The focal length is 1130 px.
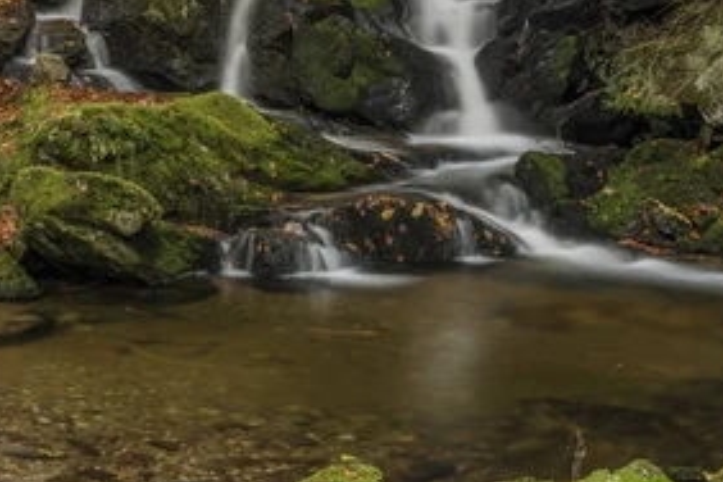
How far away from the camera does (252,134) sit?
17232 mm

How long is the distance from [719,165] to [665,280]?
303 cm

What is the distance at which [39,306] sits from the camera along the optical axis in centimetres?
1266

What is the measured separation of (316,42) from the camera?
20262 mm

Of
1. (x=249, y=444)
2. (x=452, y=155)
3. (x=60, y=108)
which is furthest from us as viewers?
(x=452, y=155)

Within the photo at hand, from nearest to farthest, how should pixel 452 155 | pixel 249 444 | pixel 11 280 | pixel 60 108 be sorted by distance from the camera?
1. pixel 249 444
2. pixel 11 280
3. pixel 60 108
4. pixel 452 155

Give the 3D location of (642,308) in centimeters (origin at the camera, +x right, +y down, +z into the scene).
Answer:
(336, 83, 1427)

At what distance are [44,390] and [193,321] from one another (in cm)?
293

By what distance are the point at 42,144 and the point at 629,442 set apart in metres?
8.96

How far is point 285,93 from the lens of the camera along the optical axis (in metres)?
20.1

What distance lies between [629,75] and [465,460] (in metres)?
11.6

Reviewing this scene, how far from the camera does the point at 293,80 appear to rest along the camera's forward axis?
20170 mm

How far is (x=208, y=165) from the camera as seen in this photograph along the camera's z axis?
631 inches

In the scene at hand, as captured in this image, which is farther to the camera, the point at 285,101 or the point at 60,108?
the point at 285,101

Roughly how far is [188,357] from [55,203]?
11.6 ft

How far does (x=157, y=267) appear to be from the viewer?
14214mm

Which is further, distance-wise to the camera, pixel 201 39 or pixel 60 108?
pixel 201 39

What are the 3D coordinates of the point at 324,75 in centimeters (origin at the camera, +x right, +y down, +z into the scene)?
(-68, -290, 2013)

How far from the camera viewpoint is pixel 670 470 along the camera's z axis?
8626 mm

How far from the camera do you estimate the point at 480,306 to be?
46.5ft

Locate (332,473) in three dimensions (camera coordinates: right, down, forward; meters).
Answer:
(-0.17, 1.33, 6.50)

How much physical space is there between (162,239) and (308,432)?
600 centimetres
